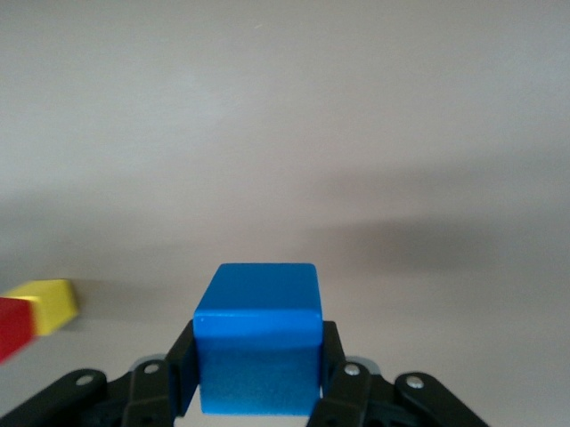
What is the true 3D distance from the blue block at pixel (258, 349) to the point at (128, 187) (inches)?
about 13 in
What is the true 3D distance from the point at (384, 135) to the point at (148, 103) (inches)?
about 10 in
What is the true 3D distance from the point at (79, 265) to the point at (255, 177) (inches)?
about 10 in
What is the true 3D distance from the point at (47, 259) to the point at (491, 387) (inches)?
about 22 in
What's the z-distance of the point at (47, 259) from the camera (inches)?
about 17 in
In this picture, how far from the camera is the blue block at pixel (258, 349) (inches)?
about 5 in
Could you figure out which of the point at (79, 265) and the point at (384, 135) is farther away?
the point at (79, 265)
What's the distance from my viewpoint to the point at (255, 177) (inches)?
about 15 in
